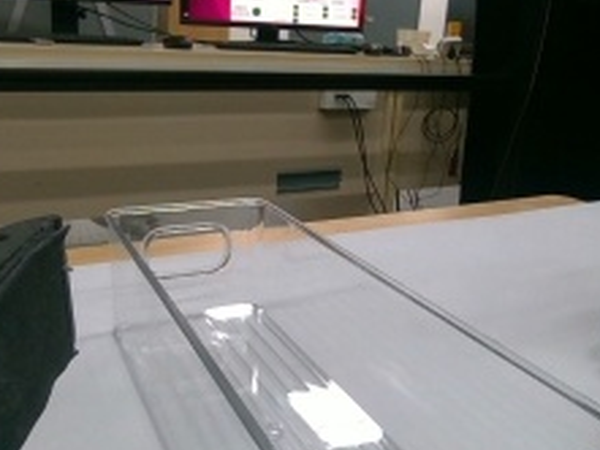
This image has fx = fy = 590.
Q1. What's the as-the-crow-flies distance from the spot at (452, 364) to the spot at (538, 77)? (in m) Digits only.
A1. 1.516

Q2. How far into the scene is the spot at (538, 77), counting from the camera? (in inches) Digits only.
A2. 61.4

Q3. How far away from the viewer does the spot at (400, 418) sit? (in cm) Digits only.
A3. 26.1

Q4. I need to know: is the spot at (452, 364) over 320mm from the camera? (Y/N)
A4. N

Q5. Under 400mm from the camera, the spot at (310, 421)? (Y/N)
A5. Y

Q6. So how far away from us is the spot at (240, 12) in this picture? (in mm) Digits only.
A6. 1861

